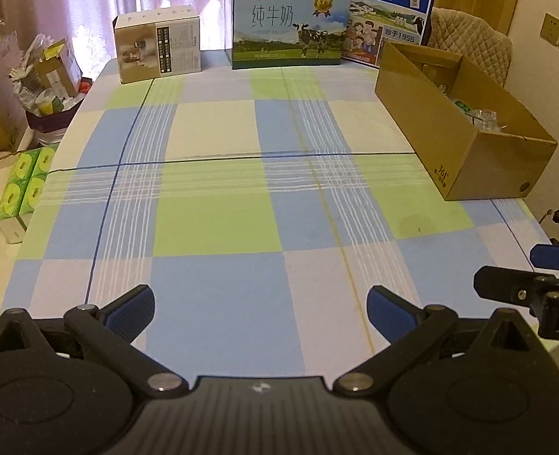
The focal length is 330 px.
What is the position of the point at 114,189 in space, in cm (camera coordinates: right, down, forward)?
(-23.0, -5.1, 41.3)

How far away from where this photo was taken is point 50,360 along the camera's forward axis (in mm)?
56

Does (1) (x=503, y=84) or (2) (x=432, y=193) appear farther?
(1) (x=503, y=84)

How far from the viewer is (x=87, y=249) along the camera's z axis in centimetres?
34.6

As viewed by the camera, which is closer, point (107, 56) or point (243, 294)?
point (243, 294)

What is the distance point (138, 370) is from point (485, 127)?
2.009 feet

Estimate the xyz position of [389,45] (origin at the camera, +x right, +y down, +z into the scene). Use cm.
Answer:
(22.5, -35.7, 55.0)

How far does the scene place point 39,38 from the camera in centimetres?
83.3

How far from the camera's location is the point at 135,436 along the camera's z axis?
0.043 meters

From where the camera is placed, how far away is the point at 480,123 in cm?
48.6

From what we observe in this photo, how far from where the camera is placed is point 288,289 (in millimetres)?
342

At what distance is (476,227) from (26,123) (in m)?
1.508

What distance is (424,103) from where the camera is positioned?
0.472 m

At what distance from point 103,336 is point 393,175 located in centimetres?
47.8

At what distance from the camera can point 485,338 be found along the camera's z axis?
7.1 cm

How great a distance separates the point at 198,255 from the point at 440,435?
337mm

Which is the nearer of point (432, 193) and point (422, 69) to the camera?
point (432, 193)
